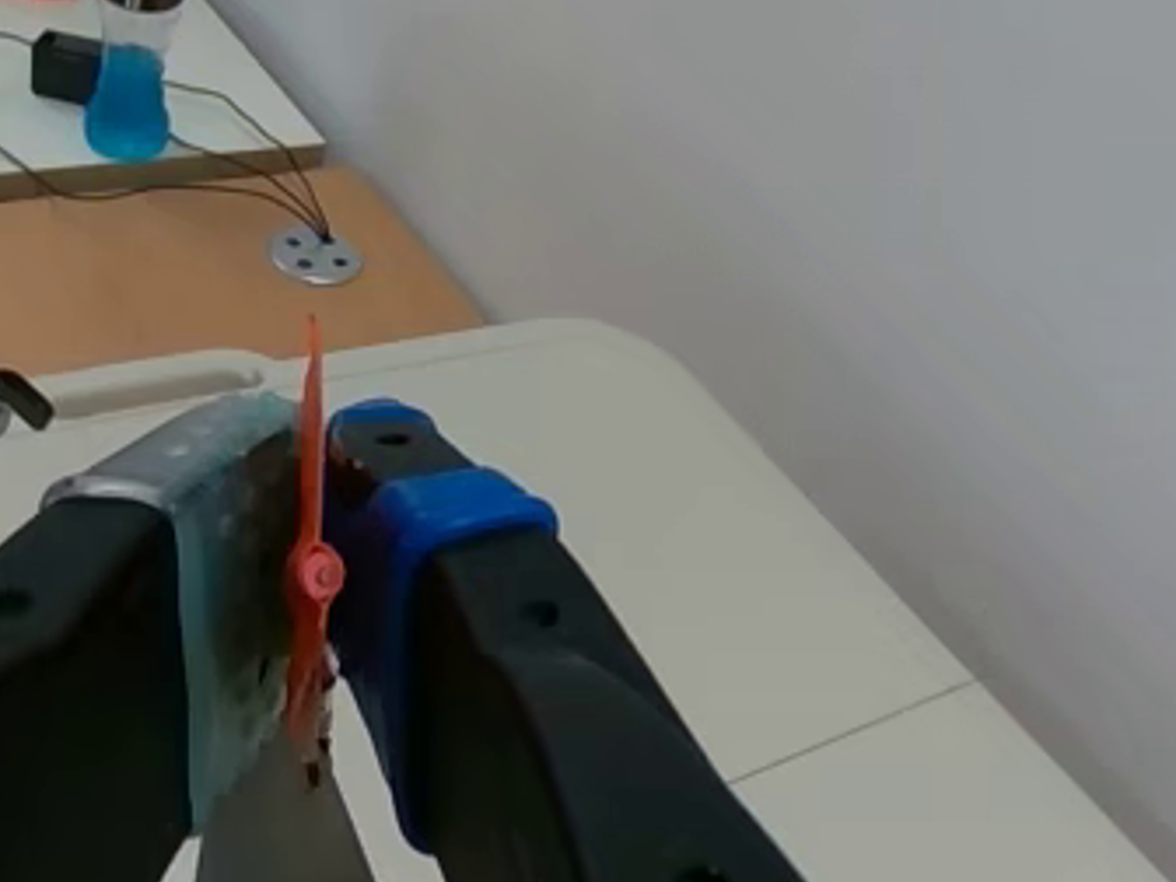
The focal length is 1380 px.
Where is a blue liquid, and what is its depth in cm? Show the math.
Position in the image: (127, 117)
Edges: (127, 47), (127, 159)
Apparent size = 159 - 47 = 112 px
Real size ≈ 9.1 cm
Depth = focal length * real size / apparent size = 1380 * 9.1 / 112 = 112.1 cm
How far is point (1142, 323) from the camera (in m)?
0.643
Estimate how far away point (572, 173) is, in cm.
97.4
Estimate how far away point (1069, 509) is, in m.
0.694
